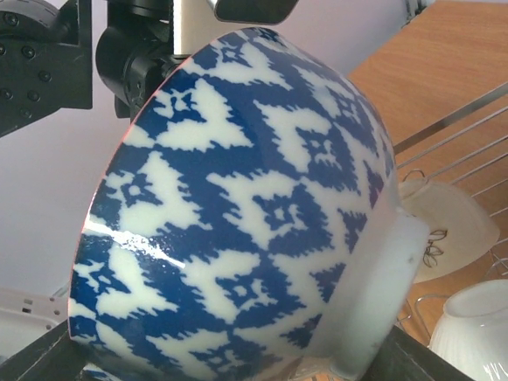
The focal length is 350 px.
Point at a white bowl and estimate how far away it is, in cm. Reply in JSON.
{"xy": [469, 336], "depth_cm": 22.4}
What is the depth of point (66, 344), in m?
0.069
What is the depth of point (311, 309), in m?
0.067
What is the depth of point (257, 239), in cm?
6.2
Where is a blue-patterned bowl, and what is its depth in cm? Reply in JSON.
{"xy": [250, 252], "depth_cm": 6.1}
